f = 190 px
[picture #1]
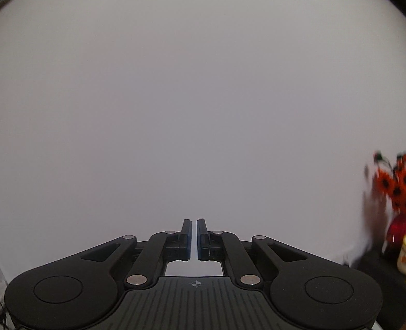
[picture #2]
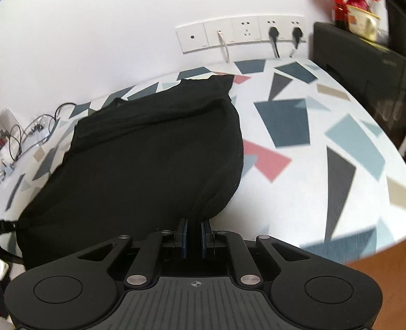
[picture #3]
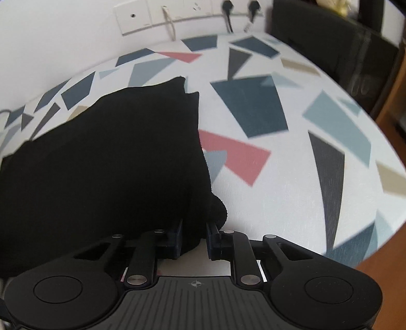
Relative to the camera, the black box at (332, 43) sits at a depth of 0.287m.
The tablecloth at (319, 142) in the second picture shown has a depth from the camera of 0.285m.
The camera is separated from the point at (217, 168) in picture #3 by 0.221m.
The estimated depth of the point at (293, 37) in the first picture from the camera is 0.380m.
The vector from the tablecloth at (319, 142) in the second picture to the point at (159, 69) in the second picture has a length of 0.544m.
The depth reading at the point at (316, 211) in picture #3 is 0.181m.
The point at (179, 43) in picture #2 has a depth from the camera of 0.529m.
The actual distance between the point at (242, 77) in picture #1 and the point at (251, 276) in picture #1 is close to 0.397m.
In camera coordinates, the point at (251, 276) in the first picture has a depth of 0.056m.
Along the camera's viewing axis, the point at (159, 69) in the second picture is 0.593m out.
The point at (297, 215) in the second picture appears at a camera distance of 0.219m.
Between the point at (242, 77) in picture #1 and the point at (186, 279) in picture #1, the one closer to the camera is the point at (186, 279) in picture #1.
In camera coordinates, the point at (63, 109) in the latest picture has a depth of 0.336m.
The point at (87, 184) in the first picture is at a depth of 0.365m.
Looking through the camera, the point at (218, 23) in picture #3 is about 0.447m away.
